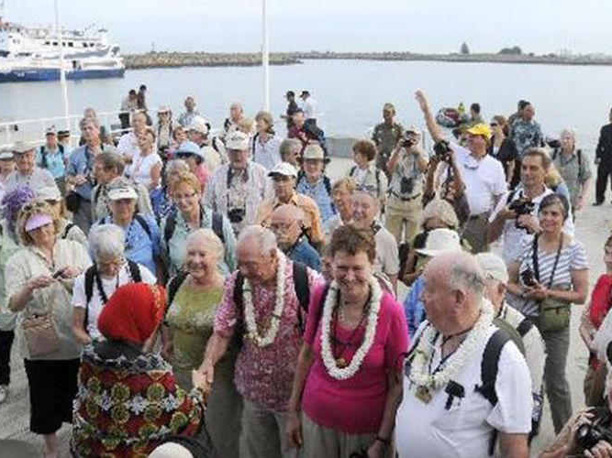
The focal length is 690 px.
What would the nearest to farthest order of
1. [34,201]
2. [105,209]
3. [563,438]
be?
[563,438]
[34,201]
[105,209]

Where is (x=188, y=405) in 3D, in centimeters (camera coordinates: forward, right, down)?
(262, -44, 67)

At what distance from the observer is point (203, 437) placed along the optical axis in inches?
102

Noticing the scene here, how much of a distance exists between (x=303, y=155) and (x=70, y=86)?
70.1m

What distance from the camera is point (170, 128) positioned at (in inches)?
445

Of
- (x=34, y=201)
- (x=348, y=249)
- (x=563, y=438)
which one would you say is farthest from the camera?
(x=34, y=201)

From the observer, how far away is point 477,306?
2.54 meters

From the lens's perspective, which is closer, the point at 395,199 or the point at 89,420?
the point at 89,420

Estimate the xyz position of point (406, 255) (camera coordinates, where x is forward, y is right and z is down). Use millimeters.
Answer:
(4644, 670, 175)

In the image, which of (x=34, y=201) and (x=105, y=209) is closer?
(x=34, y=201)

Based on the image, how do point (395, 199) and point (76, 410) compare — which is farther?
point (395, 199)

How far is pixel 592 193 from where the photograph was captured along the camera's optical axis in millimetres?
12759

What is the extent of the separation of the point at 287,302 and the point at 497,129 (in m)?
7.95

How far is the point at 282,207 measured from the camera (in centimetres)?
445

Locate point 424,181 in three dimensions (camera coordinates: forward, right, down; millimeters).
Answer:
(6877, 1175, -469)

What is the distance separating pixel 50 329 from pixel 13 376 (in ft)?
6.02

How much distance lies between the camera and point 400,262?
4777 mm

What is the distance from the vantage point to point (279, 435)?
368cm

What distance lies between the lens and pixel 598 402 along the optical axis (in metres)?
3.04

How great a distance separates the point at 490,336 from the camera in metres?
2.50

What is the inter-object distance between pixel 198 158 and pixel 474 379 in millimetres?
4838

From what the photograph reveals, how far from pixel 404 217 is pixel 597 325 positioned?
3.31m

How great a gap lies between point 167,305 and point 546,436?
2606 mm
